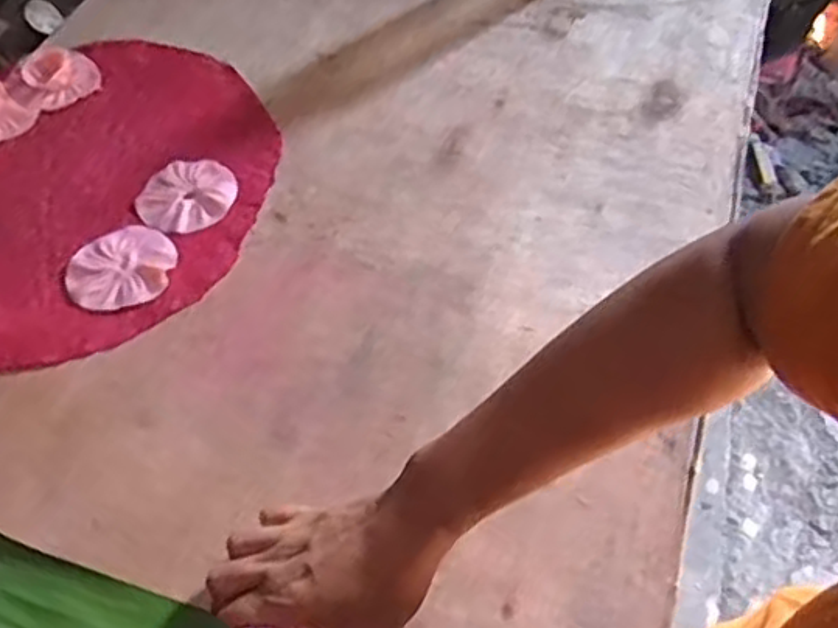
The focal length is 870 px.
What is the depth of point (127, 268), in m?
0.644
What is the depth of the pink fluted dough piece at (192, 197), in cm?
69.4
